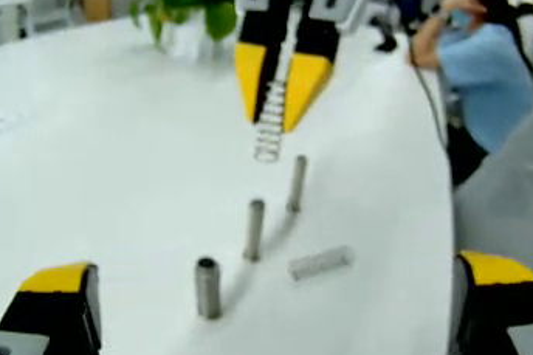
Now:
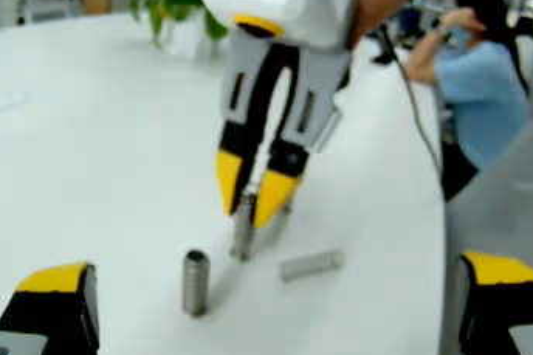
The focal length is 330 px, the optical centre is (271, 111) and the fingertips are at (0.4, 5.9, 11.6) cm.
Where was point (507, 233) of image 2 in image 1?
[516, 219]
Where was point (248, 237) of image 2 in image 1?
[259, 239]
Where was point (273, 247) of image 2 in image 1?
[284, 247]
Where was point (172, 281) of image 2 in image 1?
[185, 288]
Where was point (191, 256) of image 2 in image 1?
[202, 263]
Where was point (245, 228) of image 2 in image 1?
[255, 231]
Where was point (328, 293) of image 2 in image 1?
[340, 290]
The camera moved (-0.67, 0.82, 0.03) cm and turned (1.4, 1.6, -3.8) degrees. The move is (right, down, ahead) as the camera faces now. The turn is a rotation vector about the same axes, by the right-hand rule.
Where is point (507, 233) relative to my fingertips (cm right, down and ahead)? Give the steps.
Match in image 1: (516, 219)
Lens distortion: too large to triangulate
Depth ≈ 24.4 cm
Right of the camera ≈ 23.0 cm
Down from the camera ≈ 11.9 cm
Offset = (right, down, depth) - fingertips = (23.0, 11.9, 24.4) - (0.4, 5.9, 11.6) = (22.6, 6.0, 12.8) cm
If I closed now, would that point be between the fingertips? no
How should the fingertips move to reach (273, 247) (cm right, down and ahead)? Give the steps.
Match in image 1: (284, 247)
Lens distortion: small
Corrected for the turn = (284, 247) rotated by (-1.4, -1.6, 3.8) degrees = (265, 257)
Disparity in y = 257 - 247 = 10 px
Pixels from centre = 257 - 111 = 146 px
Depth = (focal length × move down - pixels from centre × move ahead) / disparity = (330 × 0.82 - 146 × 0.03) / 10 = (270.6 - 4.38) / 10 = 266.22 / 10 = 26.6 cm
Right of the camera ≈ 0.2 cm
Down from the camera ≈ 11.7 cm
Offset = (right, down, depth) - fingertips = (0.2, 11.7, 26.6) - (0.4, 5.9, 11.6) = (-0.2, 5.8, 15.0) cm
If I closed now, would that point be between the fingertips? no
